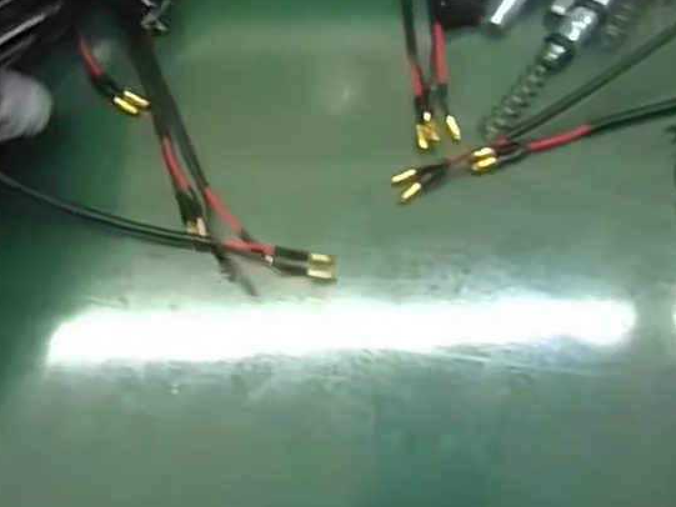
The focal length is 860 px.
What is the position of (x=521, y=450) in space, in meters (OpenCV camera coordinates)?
(0.116, 0.122, 0.547)

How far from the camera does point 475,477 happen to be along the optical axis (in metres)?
0.554

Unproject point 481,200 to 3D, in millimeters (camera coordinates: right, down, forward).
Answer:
(55, -20, 322)

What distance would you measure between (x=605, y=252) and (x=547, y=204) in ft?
0.091

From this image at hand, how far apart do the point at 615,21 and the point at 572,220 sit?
3.10 inches

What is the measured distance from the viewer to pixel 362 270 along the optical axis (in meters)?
0.317

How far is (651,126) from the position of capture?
319 millimetres

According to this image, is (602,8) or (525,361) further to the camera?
(525,361)

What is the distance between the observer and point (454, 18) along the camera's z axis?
32.6 cm

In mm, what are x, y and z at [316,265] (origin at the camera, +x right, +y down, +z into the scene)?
(-7, 4, 315)

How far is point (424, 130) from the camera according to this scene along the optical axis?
317 mm

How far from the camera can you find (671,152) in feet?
1.038

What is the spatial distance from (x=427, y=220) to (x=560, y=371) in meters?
0.256

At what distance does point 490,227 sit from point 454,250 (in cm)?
1.6

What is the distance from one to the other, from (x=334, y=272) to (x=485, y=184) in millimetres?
66

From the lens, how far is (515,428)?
550 mm

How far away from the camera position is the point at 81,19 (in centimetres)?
34.5

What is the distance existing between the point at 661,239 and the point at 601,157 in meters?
0.038

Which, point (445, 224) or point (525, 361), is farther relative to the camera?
point (525, 361)

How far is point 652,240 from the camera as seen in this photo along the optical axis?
0.310m
